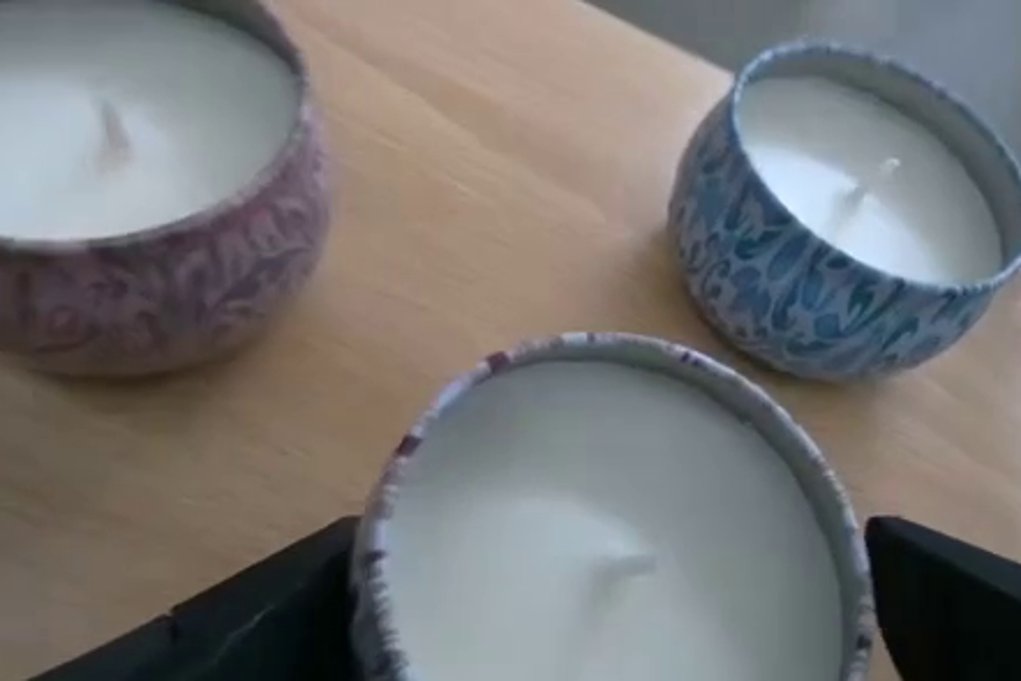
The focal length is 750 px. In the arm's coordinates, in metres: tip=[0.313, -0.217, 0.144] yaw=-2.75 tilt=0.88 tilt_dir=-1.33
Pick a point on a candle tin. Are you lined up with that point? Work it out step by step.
Candle tin: pixel (615, 575)
Where the gripper would land if lowered straight down: (637, 544)
Error right in the image ~ -0.009 m
Error up in the image ~ -0.011 m
Image right, in the arm's axes = (cos(yaw), sin(yaw)) = (cos(-2.75), sin(-2.75)) = (-0.924, -0.382)
Image up, in the arm's axes = (-sin(yaw), cos(yaw)) = (0.382, -0.924)
Move = error right * image right + error up * image up = -0.009 * (-0.924, -0.382) + (-0.011) * (0.382, -0.924) = (0.004, 0.014) m
New position = tip + move = (0.313, -0.217) + (0.004, 0.014) = (0.317, -0.203) m
Distance to move = sqrt(0.004**2 + 0.014**2) = 0.015 m
Lined up (within 0.02 m)? 0.015 < 0.02, so yes
